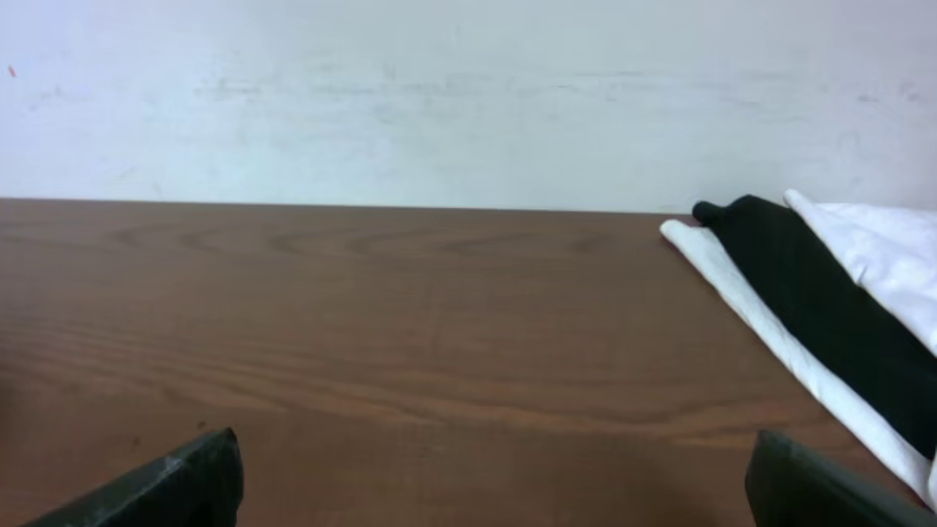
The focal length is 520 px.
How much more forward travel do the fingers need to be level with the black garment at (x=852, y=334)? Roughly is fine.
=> Depth-wise, along the approach, the black garment at (x=852, y=334) lies in front of the fingers by 0.25 metres.
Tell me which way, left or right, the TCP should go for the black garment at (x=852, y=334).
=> With respect to the fingers, the black garment at (x=852, y=334) is located on the right.
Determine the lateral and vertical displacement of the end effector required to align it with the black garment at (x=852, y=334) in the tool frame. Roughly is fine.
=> Aligning the claw with the black garment at (x=852, y=334) in the gripper's own frame takes 0.26 metres right and 0.11 metres down.
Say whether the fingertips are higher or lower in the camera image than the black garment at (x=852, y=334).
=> In the camera image, the fingertips appear lower than the black garment at (x=852, y=334).
